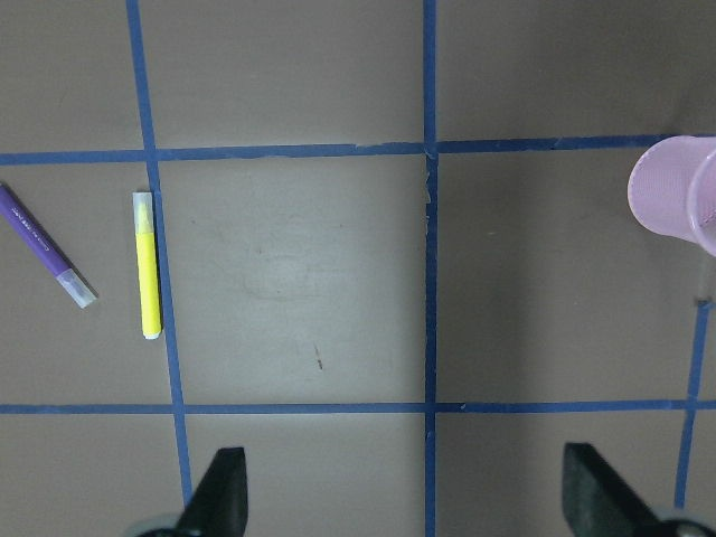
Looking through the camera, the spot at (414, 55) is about 42.2 centimeters away.
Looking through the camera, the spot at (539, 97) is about 42.6 centimeters away.
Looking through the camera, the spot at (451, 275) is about 46.2 centimeters away.
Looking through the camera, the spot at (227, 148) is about 44.4 centimeters away.
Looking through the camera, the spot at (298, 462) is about 50.9 centimeters away.
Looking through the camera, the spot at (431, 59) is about 42.2 centimeters away.
